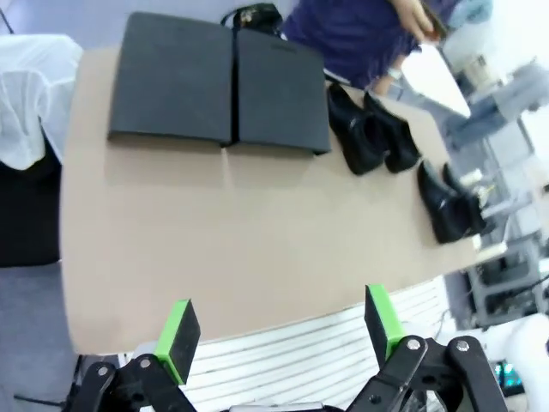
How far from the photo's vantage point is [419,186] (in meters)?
0.891

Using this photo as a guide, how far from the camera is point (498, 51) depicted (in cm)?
315.1

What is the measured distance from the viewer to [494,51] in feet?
10.545

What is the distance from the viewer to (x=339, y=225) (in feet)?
2.236

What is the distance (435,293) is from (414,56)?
3.717 ft

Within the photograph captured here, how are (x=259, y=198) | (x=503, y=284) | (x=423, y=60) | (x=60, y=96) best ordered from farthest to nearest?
(x=503, y=284) > (x=423, y=60) > (x=60, y=96) > (x=259, y=198)

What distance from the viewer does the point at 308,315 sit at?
0.574 meters

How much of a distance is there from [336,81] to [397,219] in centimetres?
44.6

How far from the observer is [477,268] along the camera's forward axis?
2.405m

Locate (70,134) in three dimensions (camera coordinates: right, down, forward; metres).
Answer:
(-0.370, -0.138, 0.456)

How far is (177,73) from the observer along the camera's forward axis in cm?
49.1

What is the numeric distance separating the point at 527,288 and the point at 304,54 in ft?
9.166

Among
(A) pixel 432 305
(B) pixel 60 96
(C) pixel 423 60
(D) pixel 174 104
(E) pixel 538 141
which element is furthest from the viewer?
(E) pixel 538 141

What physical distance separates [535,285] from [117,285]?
2.638 m

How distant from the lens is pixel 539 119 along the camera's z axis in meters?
2.811

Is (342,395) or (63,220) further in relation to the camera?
(342,395)

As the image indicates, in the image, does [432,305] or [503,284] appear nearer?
[432,305]

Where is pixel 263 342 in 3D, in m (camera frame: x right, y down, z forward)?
(-0.033, 0.294, 0.656)

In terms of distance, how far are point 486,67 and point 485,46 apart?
35.9 cm

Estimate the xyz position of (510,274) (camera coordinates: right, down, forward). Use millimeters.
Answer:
(2110, 566, 2222)

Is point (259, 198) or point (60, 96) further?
point (60, 96)

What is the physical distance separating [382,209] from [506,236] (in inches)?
144.81

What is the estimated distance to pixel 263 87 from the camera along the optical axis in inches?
22.91
